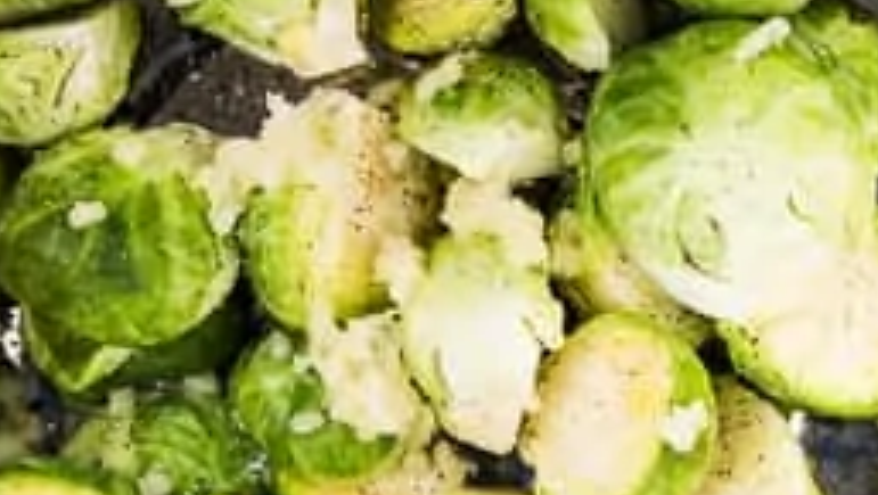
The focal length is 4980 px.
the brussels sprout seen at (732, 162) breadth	4.0 cm
